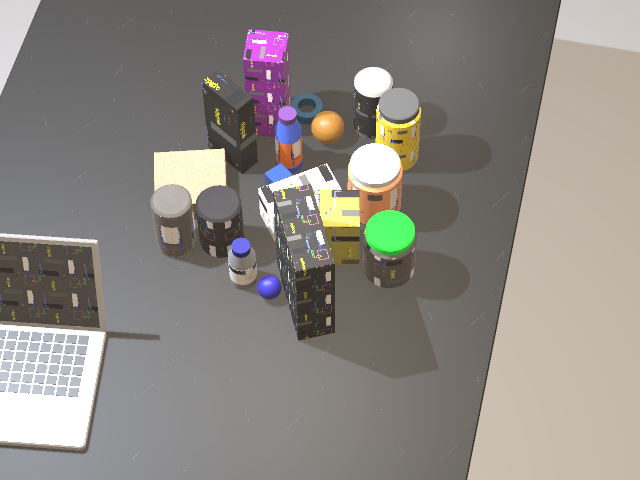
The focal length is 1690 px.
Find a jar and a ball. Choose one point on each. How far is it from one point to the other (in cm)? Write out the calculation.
Jar: at (389, 249), depth ≈ 265.9 cm
Ball: at (269, 287), depth ≈ 270.9 cm
Offset in the image plane ≈ 20.0 cm
Depth offset = 270.9 - 265.9 = 5.0 cm
Distance = √(offset in the image plane² + depth offset²) = √(20.0² + 5.0²) = 20.6 cm
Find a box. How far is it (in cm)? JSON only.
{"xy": [305, 261], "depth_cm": 253.6}
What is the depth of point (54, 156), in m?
2.90
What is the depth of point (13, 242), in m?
2.58
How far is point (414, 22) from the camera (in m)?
3.07
